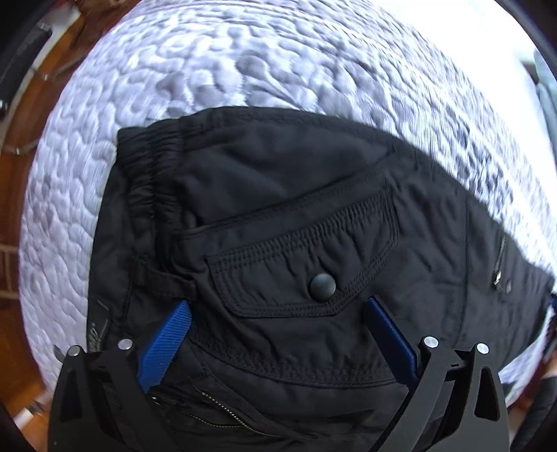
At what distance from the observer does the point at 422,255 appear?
13.0 cm

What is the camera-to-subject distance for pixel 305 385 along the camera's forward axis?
10.6 cm

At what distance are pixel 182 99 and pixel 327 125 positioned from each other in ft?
0.40

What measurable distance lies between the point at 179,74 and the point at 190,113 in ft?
0.17

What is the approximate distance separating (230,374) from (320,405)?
62mm

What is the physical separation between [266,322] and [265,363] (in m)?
0.03

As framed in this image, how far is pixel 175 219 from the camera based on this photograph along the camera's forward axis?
11.7cm

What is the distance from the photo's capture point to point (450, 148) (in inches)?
6.40

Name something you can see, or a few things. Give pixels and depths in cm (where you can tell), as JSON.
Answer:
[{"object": "wooden floor", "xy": [21, 194]}, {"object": "quilted grey-white bedspread", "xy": [243, 62], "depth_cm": 13.9}, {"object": "round snap button", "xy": [322, 286], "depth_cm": 11.6}]

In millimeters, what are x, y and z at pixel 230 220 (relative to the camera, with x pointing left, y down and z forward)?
(27, -8, 118)

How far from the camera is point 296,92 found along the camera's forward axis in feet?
0.48

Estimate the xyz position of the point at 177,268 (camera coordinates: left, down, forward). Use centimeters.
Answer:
(5.8, 1.9, 11.2)

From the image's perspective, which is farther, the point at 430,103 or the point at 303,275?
the point at 430,103

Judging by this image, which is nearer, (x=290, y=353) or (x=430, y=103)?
(x=290, y=353)

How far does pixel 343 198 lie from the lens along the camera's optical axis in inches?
4.93

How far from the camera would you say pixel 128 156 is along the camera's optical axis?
11.7cm

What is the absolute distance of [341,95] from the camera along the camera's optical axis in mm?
150
